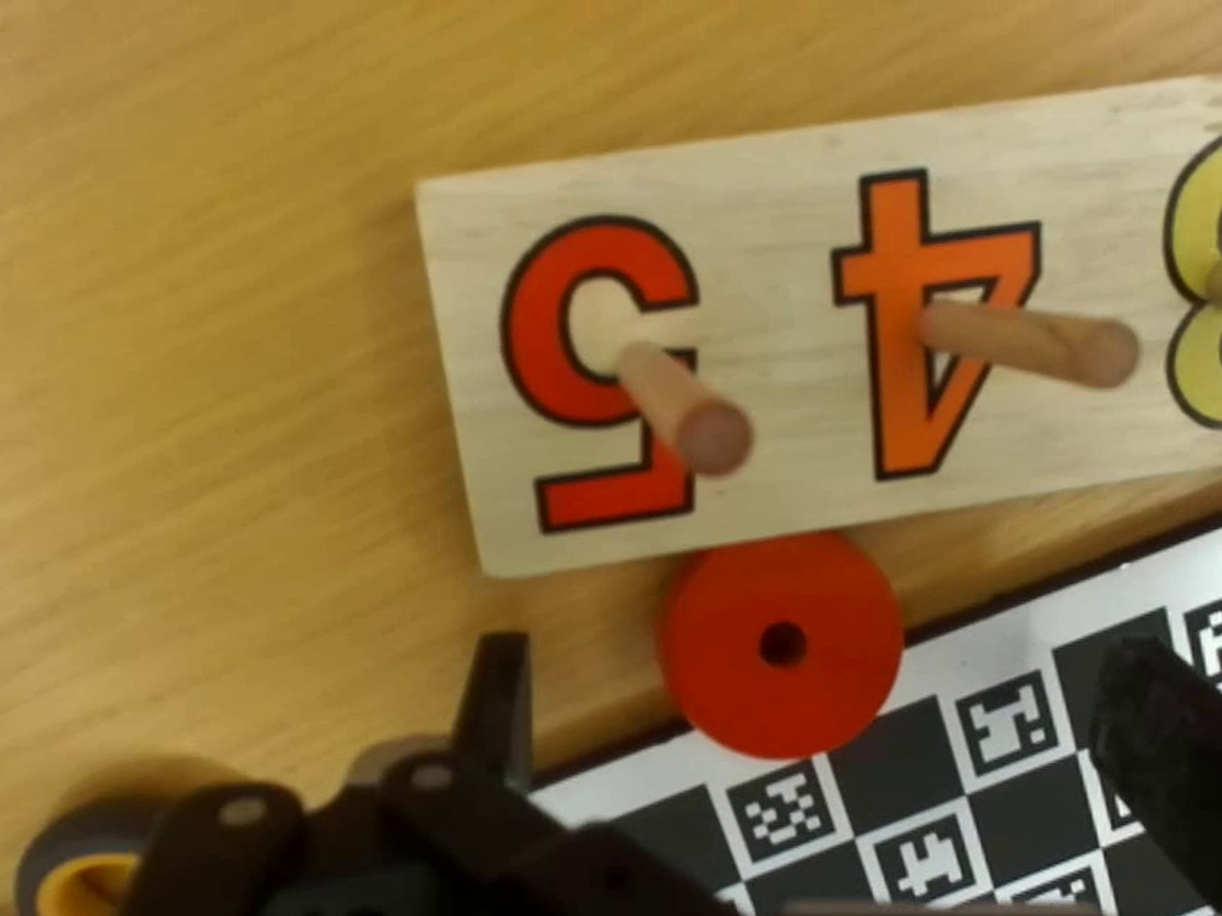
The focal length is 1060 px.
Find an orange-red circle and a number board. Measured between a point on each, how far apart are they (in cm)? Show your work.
Orange-red circle: at (782, 694), depth ≈ 15.8 cm
Number board: at (1102, 245), depth ≈ 14.1 cm
Difference in the image plane ≈ 7.4 cm
Depth difference = 15.8 − 14.1 = 1.7 cm
Total distance = √(difference in the image plane² + depth difference²) = √(7.4² + 1.7²) = 7.6 cm
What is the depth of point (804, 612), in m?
0.155
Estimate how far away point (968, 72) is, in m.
0.146
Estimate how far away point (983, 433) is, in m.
0.147
